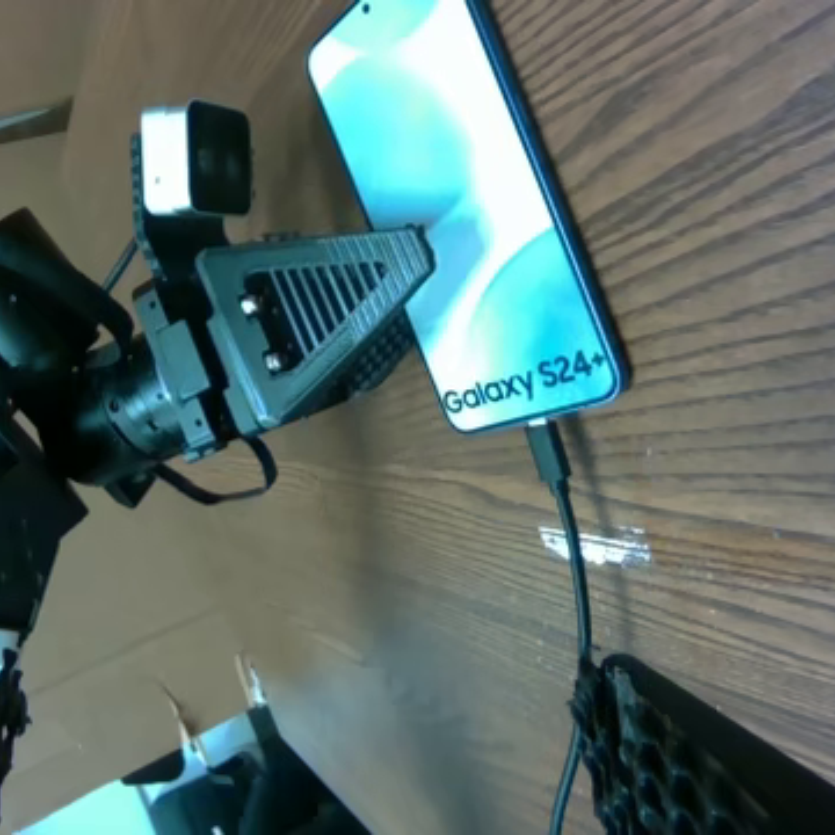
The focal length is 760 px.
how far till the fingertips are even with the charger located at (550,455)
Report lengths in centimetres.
17.0 centimetres.
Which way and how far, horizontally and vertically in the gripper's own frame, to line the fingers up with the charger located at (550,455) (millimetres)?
85 millimetres to the right, 55 millimetres down.
